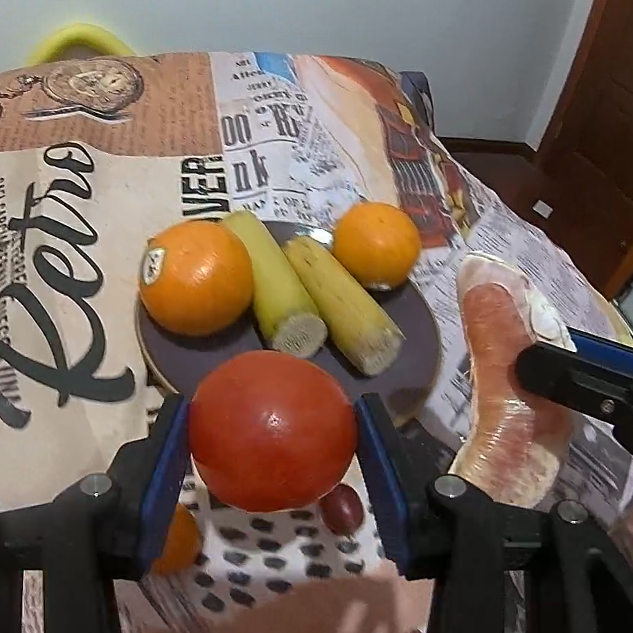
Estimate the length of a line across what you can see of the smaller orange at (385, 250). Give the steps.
Real size ≈ 6.0 cm
Edge pixels: (346, 212), (408, 273)
Apparent size = √((408 - 346)² + (273 - 212)²) = 87 px
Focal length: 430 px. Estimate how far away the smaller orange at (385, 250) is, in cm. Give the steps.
Distance = focal length × real size / apparent size = 430 × 6.0 / 87 = 29.7 cm
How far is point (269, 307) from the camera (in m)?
0.247
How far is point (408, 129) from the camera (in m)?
0.508
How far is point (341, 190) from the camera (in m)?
0.384
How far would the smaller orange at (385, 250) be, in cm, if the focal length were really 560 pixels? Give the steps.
Distance = focal length × real size / apparent size = 560 × 6.0 / 87 = 38.6 cm
